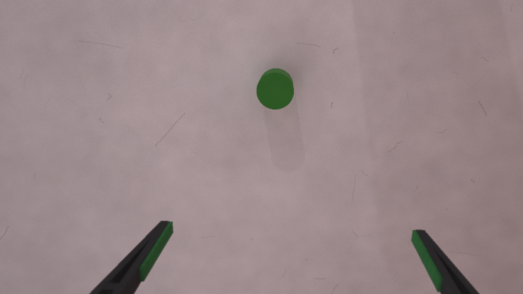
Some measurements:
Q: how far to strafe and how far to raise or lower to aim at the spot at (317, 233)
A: Right 0.014 metres, down 0.063 metres.
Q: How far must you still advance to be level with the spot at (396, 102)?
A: Around 0.092 metres.
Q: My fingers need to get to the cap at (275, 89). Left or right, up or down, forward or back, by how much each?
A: Left 0.010 metres, up 0.036 metres, forward 0.071 metres.
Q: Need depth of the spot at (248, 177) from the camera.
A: Around 0.206 metres.
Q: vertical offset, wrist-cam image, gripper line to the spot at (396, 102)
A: Up 0.024 metres.
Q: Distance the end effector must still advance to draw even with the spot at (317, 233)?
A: Around 0.089 metres.
